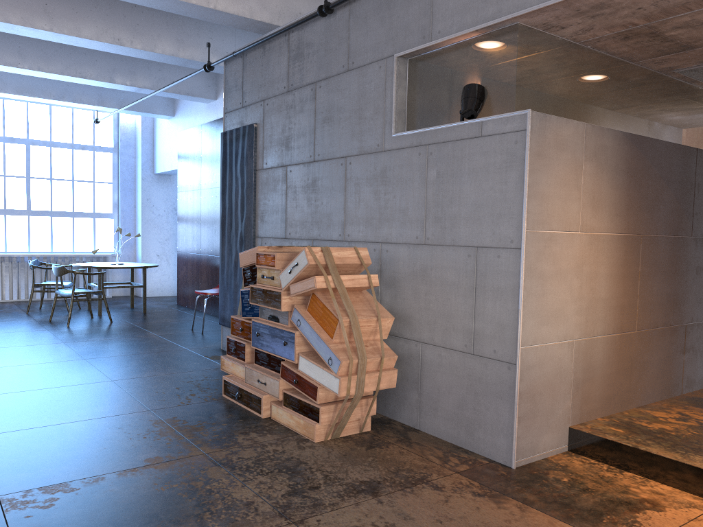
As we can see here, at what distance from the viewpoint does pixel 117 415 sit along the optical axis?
4523 millimetres

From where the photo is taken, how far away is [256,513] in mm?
3008

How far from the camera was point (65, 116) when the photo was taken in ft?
38.4

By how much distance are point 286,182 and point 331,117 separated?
0.93 m

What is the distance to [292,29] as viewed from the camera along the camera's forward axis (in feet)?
18.7

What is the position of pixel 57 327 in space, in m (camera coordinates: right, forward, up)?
(-4.40, 8.36, -0.70)

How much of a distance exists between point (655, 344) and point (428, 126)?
93.4 inches

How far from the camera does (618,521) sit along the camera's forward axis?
302cm

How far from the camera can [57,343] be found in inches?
285

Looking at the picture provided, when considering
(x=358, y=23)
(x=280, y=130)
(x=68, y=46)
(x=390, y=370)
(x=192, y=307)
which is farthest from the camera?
(x=192, y=307)

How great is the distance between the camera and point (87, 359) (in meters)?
6.42

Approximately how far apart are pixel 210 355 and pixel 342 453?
3.33 metres

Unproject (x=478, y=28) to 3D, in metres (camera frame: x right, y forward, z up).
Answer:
(0.64, 3.83, 1.56)

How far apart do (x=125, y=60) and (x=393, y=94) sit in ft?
19.8

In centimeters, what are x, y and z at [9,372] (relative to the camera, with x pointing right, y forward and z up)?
(-347, 573, -91)

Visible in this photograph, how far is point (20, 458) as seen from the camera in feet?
11.9

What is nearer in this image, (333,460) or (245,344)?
(333,460)

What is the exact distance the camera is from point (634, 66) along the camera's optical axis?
4.52m

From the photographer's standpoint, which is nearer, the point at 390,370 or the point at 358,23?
the point at 390,370

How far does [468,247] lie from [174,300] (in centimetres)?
912

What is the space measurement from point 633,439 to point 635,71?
2674mm

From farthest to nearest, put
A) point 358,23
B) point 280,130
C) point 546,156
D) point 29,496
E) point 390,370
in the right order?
point 280,130 → point 358,23 → point 390,370 → point 546,156 → point 29,496
